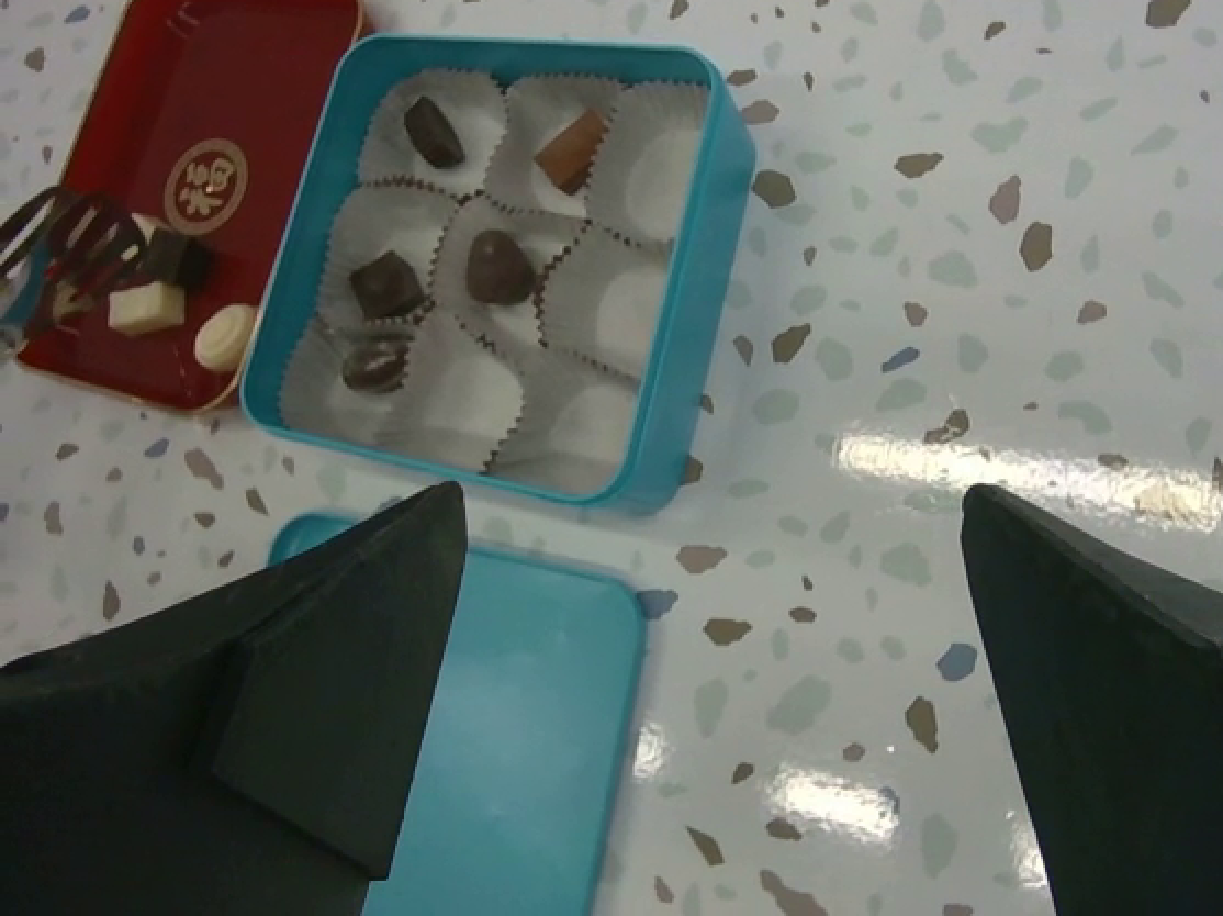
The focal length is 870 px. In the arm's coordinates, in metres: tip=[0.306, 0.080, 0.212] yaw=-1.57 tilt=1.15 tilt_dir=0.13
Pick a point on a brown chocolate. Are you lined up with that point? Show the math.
Brown chocolate: pixel (567, 157)
Spot straight below the gripper: (860, 574)
Error right in the image ≈ -0.120 m
Error up in the image ≈ 0.184 m
Image right, in the arm's axes = (cos(yaw), sin(yaw)) = (cos(-1.57), sin(-1.57)) = (0.001, -1.000)
Image up, in the arm's axes = (-sin(yaw), cos(yaw)) = (1.000, 0.001)
Move = error right × image right + error up × image up = -0.120 × (0.001, -1.000) + 0.184 × (1.000, 0.001) = (0.184, 0.120) m
Goal = tip + move = (0.306, 0.080) + (0.184, 0.120) = (0.490, 0.200) m
Distance to move = √(0.184² + 0.120²) = 0.220 m
Lined up (within 0.02 m)? 0.220 ≥ 0.02, so no
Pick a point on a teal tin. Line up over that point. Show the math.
Teal tin: pixel (383, 60)
Spot straight below the gripper: (860, 574)
Error right in the image ≈ -0.201 m
Error up in the image ≈ 0.232 m
Image right, in the arm's axes = (cos(yaw), sin(yaw)) = (cos(-1.57), sin(-1.57)) = (0.001, -1.000)
Image up, in the arm's axes = (-sin(yaw), cos(yaw)) = (1.000, 0.001)
Move = error right × image right + error up × image up = -0.201 × (0.001, -1.000) + 0.232 × (1.000, 0.001) = (0.232, 0.201) m
Goal = tip + move = (0.306, 0.080) + (0.232, 0.201) = (0.538, 0.281) m
Distance to move = √(0.232² + 0.201²) = 0.307 m
Lined up before the move (within 0.02 m)? 0.307 ≥ 0.02, so no
